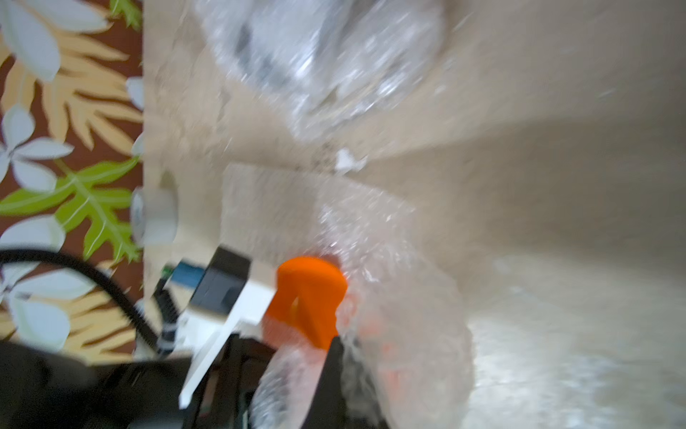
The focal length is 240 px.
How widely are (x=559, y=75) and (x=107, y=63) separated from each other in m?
0.763

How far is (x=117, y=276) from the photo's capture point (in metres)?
0.569

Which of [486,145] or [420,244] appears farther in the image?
[420,244]

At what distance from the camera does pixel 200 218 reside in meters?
0.374

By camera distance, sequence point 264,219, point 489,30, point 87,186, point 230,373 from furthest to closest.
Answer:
point 87,186, point 264,219, point 230,373, point 489,30

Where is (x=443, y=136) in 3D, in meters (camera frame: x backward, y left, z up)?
(-0.158, -0.068, 0.047)

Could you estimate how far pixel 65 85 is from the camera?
472mm

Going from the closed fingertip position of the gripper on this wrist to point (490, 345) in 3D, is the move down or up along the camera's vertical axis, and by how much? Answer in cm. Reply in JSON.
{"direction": "down", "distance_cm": 2.4}

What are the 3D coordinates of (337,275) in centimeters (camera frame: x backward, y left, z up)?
(-20.4, 0.3, -4.9)

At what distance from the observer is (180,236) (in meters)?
0.425

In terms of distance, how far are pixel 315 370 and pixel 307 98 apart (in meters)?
0.162

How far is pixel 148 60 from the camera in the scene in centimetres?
50.0

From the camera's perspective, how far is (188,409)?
0.512 ft

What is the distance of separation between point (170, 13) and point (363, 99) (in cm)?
48.9

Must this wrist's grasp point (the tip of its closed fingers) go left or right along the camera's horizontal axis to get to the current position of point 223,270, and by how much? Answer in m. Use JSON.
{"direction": "left", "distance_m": 0.076}

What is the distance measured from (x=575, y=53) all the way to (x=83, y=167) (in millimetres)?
762

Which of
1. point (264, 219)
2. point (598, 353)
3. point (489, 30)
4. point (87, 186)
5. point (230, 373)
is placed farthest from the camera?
point (87, 186)

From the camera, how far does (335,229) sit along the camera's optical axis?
21.4 cm

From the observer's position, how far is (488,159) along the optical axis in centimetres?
14.3

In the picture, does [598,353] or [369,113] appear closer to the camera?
[598,353]

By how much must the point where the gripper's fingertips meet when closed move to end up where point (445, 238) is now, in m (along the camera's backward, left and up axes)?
(-0.064, -0.069, 0.036)

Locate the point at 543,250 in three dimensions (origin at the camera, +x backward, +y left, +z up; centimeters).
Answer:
(-13.0, -11.0, -1.9)

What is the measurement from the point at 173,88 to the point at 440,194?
0.488 m

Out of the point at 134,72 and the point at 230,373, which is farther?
the point at 134,72

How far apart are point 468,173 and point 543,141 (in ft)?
0.125

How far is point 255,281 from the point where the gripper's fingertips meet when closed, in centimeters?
8.7

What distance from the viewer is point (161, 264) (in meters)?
0.491
